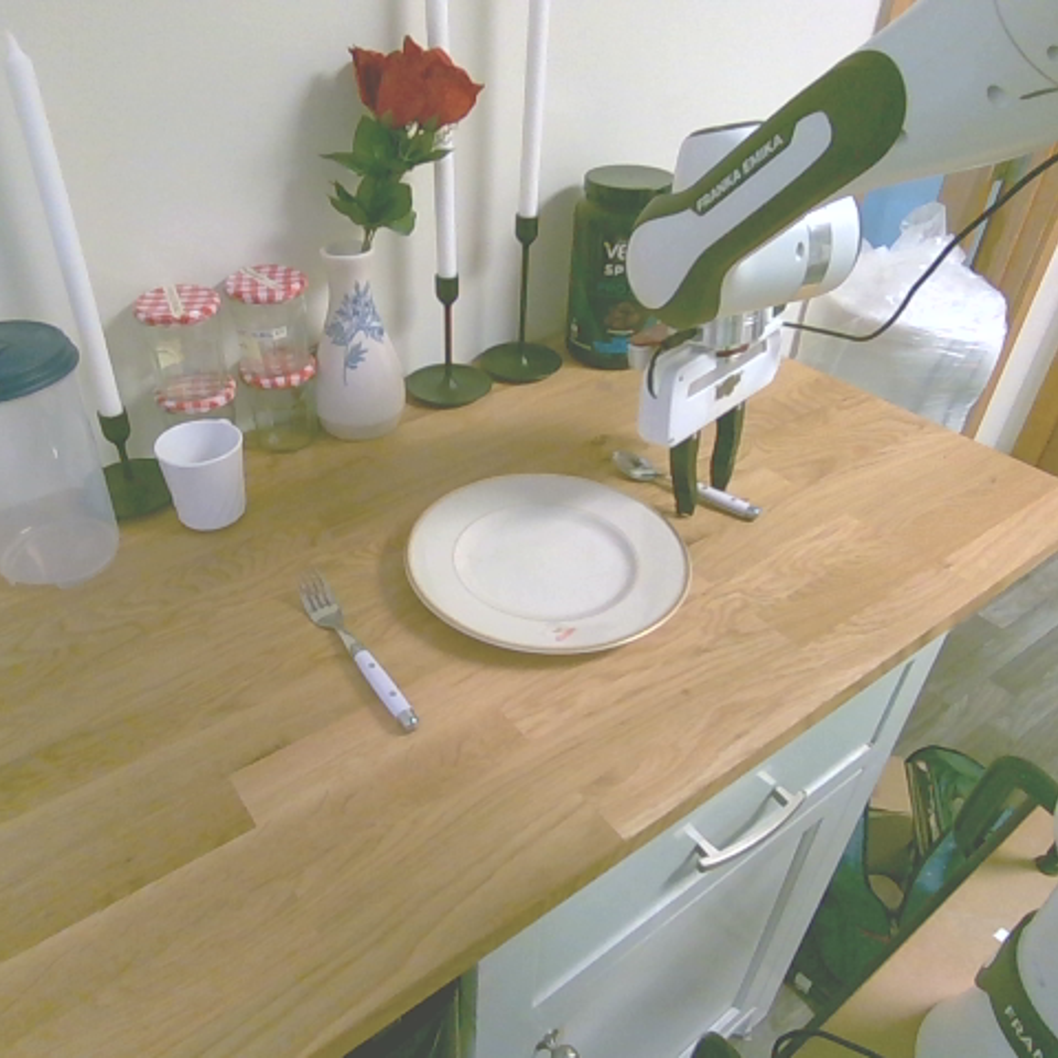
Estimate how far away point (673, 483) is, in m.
0.85
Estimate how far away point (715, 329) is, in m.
0.76
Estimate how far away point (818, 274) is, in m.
0.65
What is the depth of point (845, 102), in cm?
47.7
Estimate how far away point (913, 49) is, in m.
0.46
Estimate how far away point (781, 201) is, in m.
0.53
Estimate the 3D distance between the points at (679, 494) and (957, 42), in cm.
46.7
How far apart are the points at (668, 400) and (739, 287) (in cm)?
14.0
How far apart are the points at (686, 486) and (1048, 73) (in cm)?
46.1
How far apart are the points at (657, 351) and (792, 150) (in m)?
0.24
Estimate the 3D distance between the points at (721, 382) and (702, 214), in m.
0.24
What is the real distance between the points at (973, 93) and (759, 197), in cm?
12.4
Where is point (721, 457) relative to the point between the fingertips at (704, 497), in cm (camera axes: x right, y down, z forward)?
1.9, -4.1, 0.3
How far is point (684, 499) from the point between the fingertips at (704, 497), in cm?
4.6
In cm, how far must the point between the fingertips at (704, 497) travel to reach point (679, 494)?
4.9
